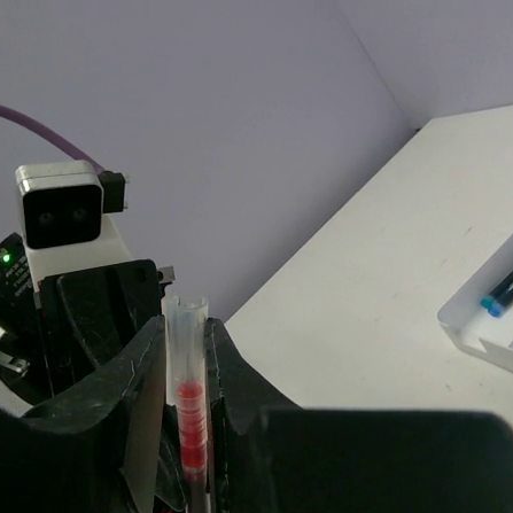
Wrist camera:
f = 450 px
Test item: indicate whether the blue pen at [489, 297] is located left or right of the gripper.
Right!
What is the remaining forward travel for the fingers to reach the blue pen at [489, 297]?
7.3 in ahead.
